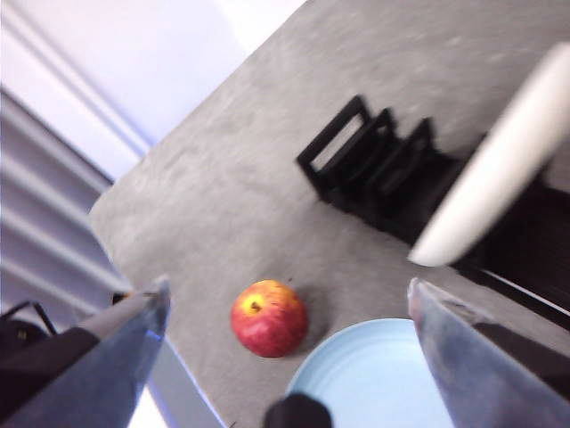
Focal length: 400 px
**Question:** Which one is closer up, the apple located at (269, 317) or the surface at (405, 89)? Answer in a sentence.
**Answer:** Of the apple located at (269, 317) and the surface at (405, 89), the shallower in depth is the apple located at (269, 317).

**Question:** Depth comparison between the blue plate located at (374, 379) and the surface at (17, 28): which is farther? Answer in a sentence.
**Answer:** Between the blue plate located at (374, 379) and the surface at (17, 28), the object deeper in the scene is the surface at (17, 28).

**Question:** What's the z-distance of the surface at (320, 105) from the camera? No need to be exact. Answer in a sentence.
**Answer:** The z-distance from the camera to the surface at (320, 105) is 64 centimeters.

